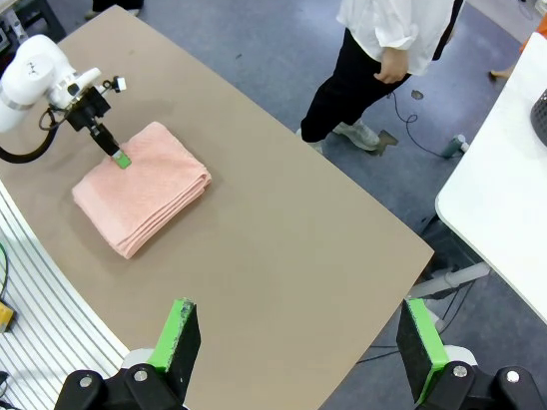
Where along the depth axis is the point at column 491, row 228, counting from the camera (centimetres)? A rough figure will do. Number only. 82
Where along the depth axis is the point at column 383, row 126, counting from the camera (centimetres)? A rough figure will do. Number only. 196
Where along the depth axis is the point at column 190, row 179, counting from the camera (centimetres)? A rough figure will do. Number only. 72
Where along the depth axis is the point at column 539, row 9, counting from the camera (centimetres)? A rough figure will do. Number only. 269
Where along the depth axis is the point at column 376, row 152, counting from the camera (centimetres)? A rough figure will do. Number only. 189
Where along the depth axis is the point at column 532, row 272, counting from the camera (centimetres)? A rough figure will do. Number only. 79
